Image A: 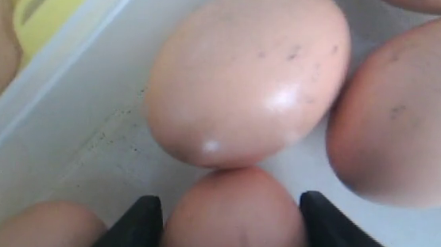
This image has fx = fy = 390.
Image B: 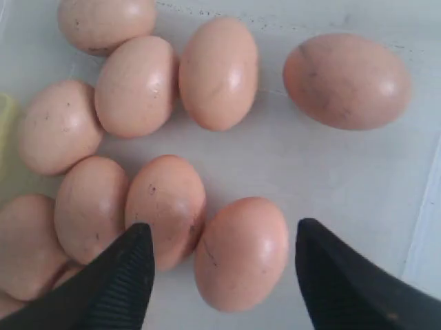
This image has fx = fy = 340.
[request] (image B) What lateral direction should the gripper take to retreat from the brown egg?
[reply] left
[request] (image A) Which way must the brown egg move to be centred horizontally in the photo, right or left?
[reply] left
